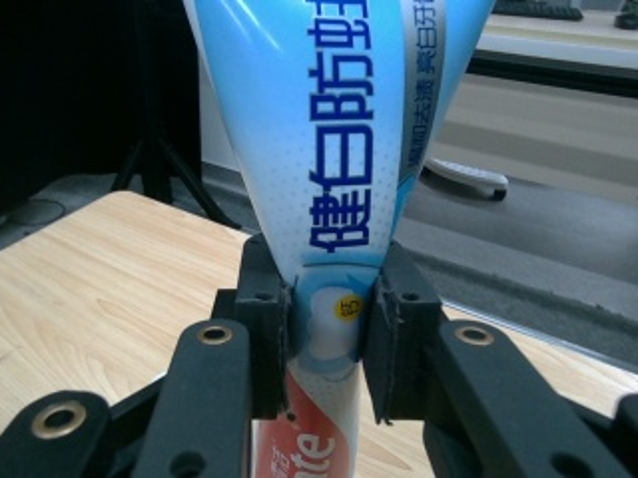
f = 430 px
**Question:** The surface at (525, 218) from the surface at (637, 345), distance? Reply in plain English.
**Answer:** Best guess: 63.3 centimetres.

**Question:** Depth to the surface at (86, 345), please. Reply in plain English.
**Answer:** Maybe 37.7 centimetres.

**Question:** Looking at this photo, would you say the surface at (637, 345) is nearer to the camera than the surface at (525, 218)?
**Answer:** Yep.

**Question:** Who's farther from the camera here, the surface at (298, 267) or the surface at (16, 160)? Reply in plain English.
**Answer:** The more distant is the surface at (16, 160).

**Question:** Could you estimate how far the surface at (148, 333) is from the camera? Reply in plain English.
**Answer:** Roughly 39.5 centimetres.

